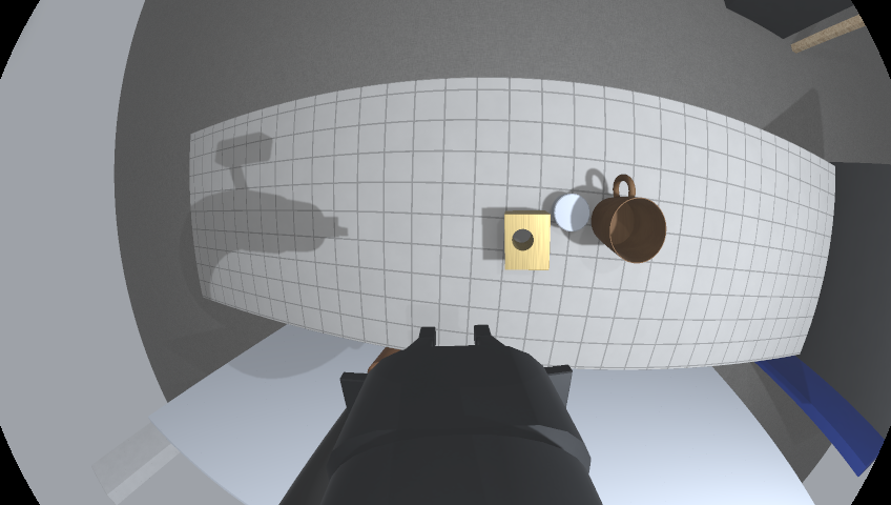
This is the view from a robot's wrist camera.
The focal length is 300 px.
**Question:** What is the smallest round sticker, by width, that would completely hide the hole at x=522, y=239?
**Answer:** 31 mm

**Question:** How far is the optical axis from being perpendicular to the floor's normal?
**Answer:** 72°

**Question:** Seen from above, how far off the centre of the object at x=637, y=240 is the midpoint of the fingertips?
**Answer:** 202 mm

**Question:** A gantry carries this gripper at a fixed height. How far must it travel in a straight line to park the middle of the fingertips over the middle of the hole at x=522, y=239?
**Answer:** 47 mm

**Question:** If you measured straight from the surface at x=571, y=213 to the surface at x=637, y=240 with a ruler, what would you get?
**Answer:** 116 mm

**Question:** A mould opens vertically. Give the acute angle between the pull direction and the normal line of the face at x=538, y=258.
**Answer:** 0°

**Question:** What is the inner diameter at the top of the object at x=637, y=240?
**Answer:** 83 mm

